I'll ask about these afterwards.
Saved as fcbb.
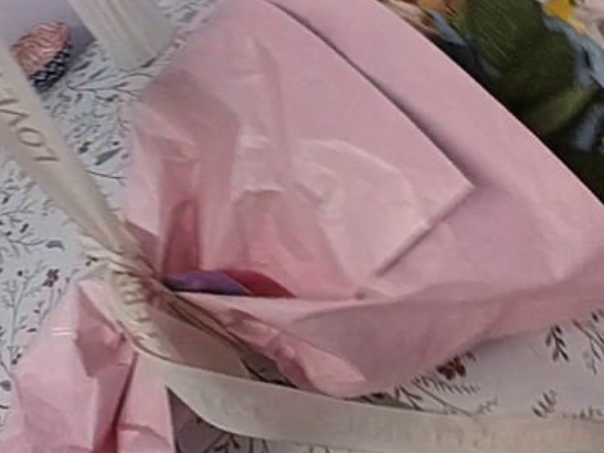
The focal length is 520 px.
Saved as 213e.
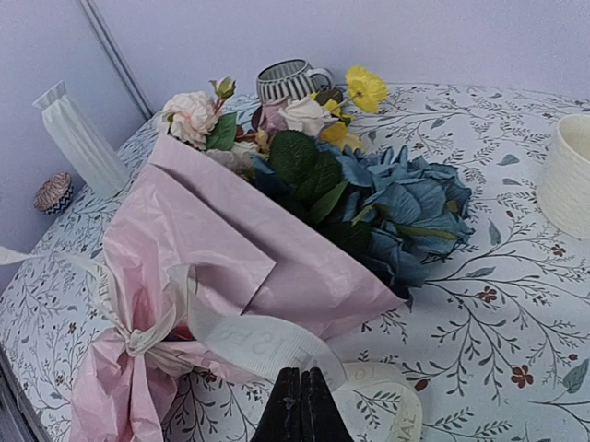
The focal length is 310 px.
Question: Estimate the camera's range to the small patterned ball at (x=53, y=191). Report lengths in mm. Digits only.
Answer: 583

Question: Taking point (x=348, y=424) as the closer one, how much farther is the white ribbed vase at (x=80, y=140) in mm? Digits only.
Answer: 254

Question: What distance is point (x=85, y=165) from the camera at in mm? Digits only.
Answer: 475

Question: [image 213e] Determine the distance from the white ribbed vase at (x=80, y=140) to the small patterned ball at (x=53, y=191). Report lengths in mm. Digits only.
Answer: 246

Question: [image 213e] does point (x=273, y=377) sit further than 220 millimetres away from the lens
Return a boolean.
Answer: false

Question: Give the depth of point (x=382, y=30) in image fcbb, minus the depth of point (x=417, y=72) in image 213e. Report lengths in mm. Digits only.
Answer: -278

